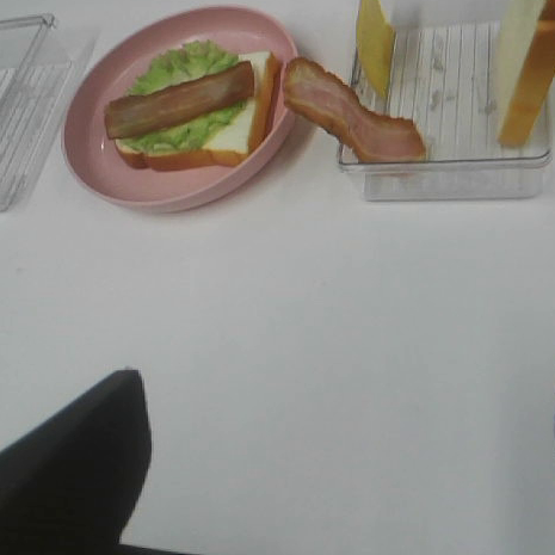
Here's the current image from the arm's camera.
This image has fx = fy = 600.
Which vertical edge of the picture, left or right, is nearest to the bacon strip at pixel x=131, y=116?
left

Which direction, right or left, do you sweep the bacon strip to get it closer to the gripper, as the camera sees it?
right

